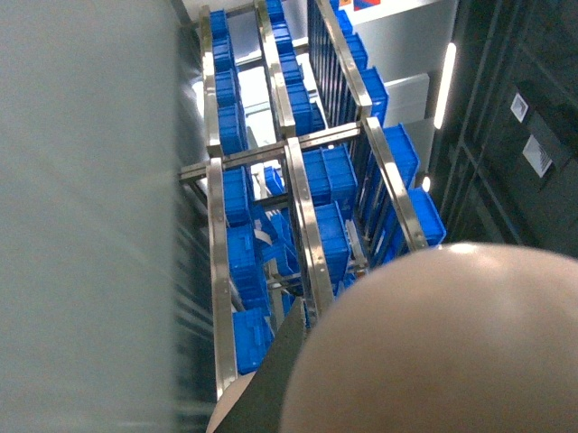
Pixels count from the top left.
Prompt: Camera-to-spot at (339, 346) range? Round it.
Response: 7 cm

Prompt: From the camera's point of view, is the spot at (414, 242) or the spot at (476, 306) farther away?
Response: The spot at (414, 242)

Prompt: Guess how far the spot at (408, 371) is from the lens. Round it.
Response: 6 cm

Prompt: What's the distance from my viewpoint to the spot at (497, 296)? Round it.
Response: 7 cm

Prompt: Find the depth of the spot at (514, 266). Round it.
Response: 7 cm

Prompt: How far is it from the spot at (408, 371) over to the spot at (414, 242)? Round it.
Response: 194 cm

